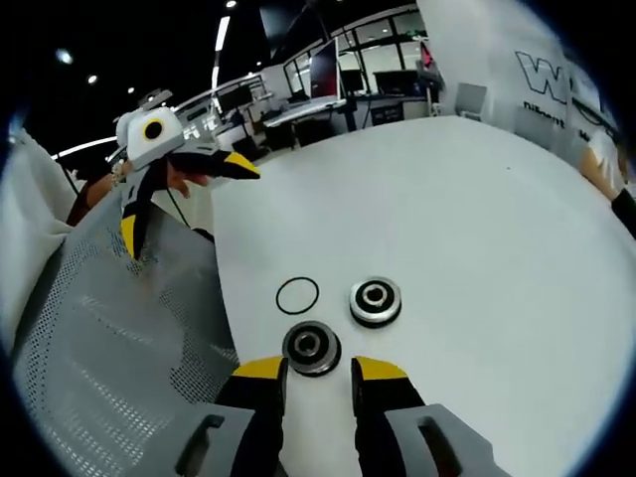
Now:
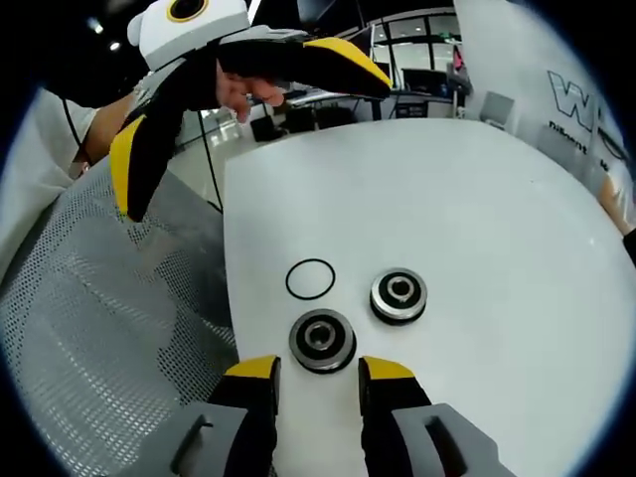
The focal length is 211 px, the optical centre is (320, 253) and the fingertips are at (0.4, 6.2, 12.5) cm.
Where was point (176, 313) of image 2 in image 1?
[183, 337]
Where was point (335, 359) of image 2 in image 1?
[322, 363]
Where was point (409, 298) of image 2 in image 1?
[384, 303]
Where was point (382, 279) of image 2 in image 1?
[358, 289]
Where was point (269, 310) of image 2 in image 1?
[264, 325]
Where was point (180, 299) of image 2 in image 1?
[185, 325]
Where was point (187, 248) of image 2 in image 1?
[185, 279]
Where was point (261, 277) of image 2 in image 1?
[255, 298]
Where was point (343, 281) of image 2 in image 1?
[326, 294]
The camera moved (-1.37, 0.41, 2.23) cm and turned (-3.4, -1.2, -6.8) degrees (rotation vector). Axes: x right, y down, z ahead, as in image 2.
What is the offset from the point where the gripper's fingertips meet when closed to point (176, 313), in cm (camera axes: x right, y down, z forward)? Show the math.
Same point in image 1: (183, 337)
Lens distortion: too large to triangulate
Depth by eye ~ 14.8 cm
Right of the camera ~ -12.6 cm
Down from the camera ~ 5.2 cm
Offset = (right, down, depth) - fingertips = (-12.6, 5.2, 14.8) - (0.4, 6.2, 12.5) = (-13.0, -1.0, 2.3) cm
Between the fingers? no
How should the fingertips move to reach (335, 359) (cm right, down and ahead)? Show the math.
Same point in image 1: (322, 363)
Lens distortion: too large to triangulate
Depth by eye ~ 11.7 cm
Right of the camera ~ 0.9 cm
Down from the camera ~ 6.4 cm
Offset = (right, down, depth) - fingertips = (0.9, 6.4, 11.7) - (0.4, 6.2, 12.5) = (0.5, 0.2, -0.8) cm
Between the fingers? yes
